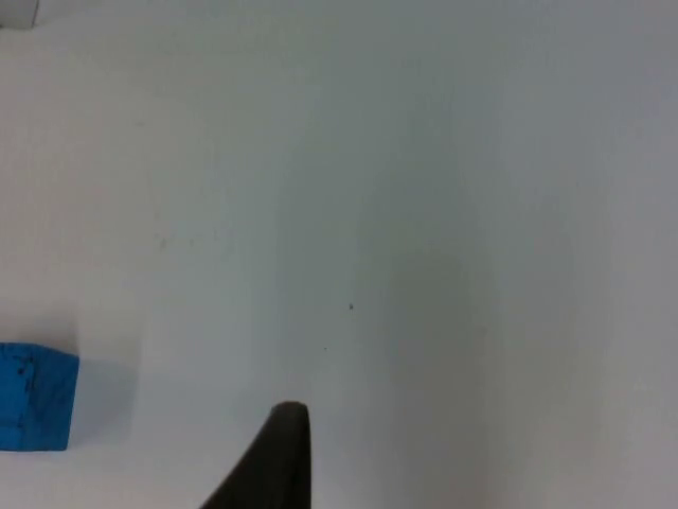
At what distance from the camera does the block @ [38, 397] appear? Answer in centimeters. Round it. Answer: Maybe 31 cm.
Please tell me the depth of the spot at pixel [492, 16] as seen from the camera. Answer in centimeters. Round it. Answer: 41 cm or so.
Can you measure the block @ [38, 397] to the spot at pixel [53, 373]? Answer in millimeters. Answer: 17 mm
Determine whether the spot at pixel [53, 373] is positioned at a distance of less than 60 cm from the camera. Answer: yes
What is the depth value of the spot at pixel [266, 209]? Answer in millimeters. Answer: Around 375 mm.
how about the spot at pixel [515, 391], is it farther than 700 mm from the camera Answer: no
